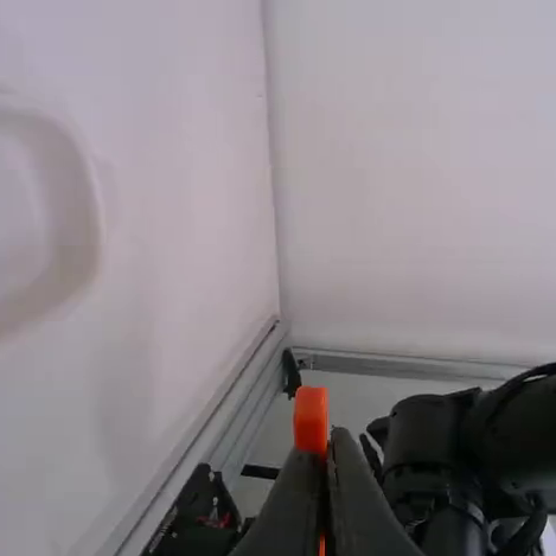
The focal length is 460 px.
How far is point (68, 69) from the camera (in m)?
0.368
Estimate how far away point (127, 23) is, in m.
0.435
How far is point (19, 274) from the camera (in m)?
0.331
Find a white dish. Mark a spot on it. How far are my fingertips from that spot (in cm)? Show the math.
Where the fingertips would meet: pixel (323, 455), depth ≈ 9.5 cm
White dish: pixel (14, 191), depth ≈ 32.3 cm
Forward = object depth - fingertip depth = 32.3 - 9.5 = 22.8 cm
Right of the fingertips ≈ -21.6 cm
Down from the fingertips ≈ -10.2 cm
Straight-line distance = sqrt(forward^2 + right^2 + down^2) = sqrt(22.8^2 + (-21.6)^2 + (-10.2)^2) = 33.0 cm
